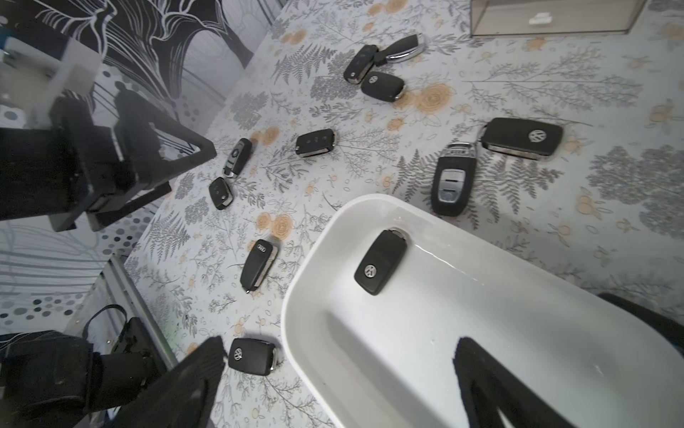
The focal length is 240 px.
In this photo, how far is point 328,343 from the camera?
25.0 centimetres

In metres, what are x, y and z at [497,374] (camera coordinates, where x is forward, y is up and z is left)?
(0.073, -0.045, -0.049)

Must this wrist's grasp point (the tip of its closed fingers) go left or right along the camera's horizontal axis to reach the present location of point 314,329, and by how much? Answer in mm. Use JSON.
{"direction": "left", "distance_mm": 25}

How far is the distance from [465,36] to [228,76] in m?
0.550

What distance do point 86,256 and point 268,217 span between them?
1.565 feet

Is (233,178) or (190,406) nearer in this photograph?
(190,406)

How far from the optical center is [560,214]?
21.3 cm

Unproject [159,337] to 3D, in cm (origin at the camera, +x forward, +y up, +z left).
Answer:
(38.3, -18.4, 28.6)

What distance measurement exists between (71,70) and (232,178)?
26.1 cm

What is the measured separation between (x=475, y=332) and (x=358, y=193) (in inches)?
7.34

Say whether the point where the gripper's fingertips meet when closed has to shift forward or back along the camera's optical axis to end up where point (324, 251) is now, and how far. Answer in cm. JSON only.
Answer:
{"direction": "forward", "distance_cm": 15.1}

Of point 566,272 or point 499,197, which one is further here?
point 499,197

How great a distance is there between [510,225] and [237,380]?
1.147ft

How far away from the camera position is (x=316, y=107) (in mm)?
413

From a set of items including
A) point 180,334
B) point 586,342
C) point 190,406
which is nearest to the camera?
point 190,406

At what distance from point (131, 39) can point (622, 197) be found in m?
0.751

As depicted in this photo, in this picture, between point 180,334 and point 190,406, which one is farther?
point 180,334

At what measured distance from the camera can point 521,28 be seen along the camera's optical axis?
0.280 meters

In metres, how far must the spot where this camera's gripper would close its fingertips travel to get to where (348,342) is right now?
0.172

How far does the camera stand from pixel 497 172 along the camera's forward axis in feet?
0.815

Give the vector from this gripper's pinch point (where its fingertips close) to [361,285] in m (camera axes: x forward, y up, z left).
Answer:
(0.158, -0.019, -0.024)

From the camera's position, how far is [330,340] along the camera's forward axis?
25.3 centimetres

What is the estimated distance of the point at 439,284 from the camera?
23.3 centimetres

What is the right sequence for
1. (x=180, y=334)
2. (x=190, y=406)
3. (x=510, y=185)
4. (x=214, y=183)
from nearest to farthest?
(x=190, y=406), (x=510, y=185), (x=180, y=334), (x=214, y=183)

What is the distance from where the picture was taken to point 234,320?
0.333m

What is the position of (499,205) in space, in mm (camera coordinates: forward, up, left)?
(237, 8, -160)

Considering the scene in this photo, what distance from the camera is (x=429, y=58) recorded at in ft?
1.112
